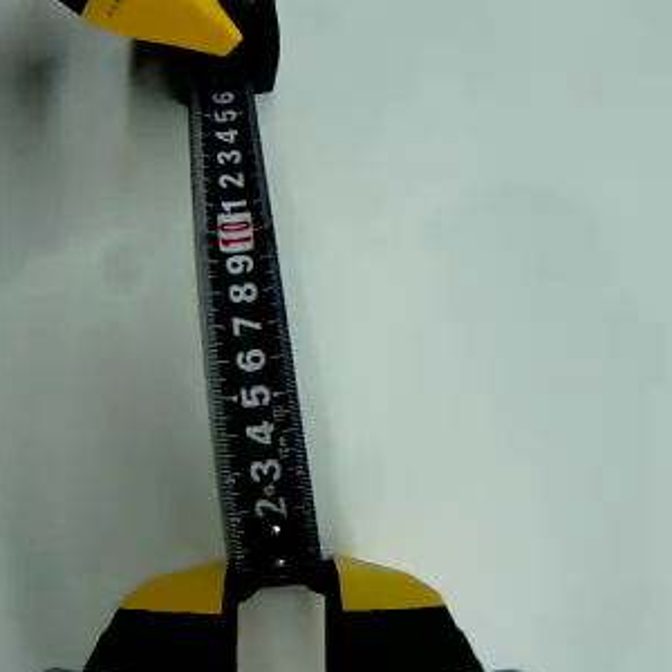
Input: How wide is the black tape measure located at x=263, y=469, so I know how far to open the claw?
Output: 2.1 centimeters
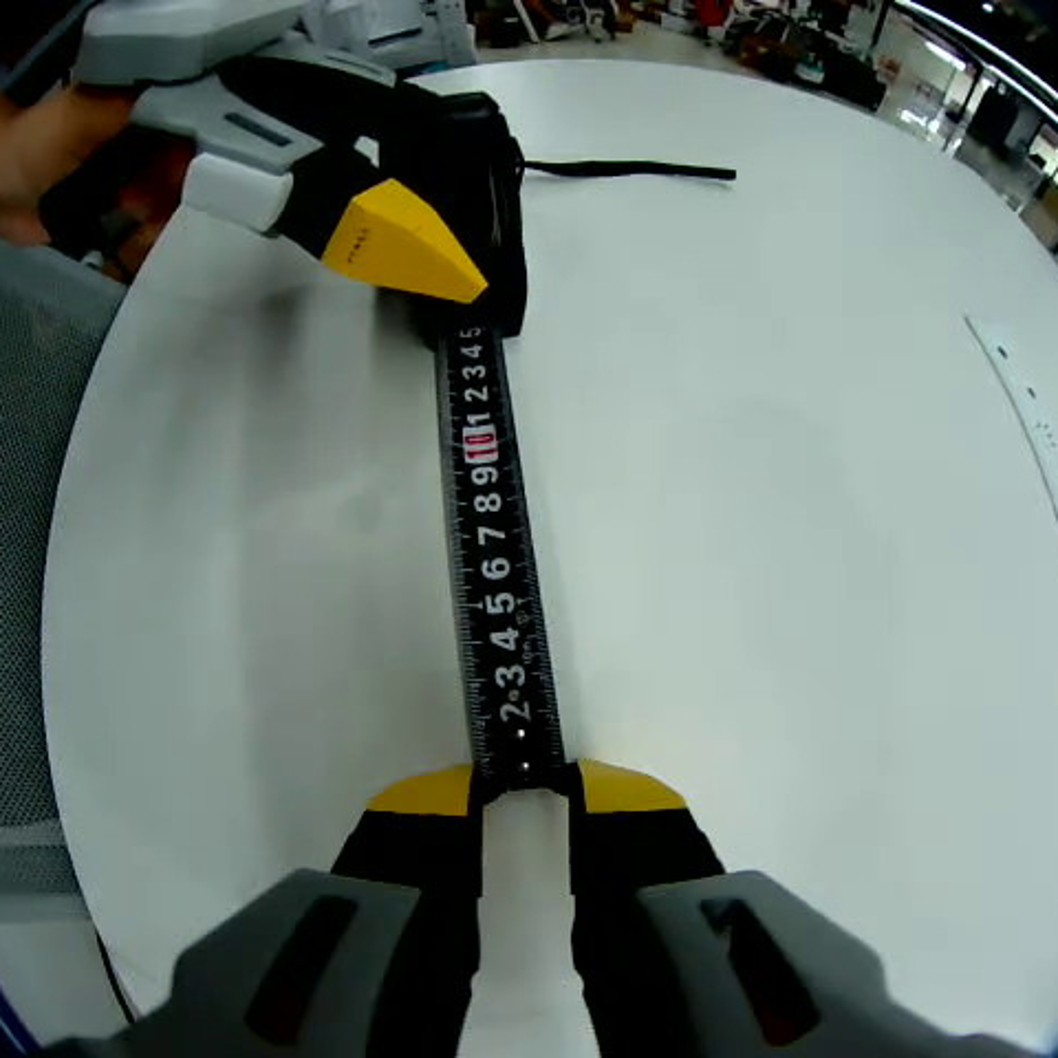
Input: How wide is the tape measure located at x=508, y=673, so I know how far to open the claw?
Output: 2.2 centimeters
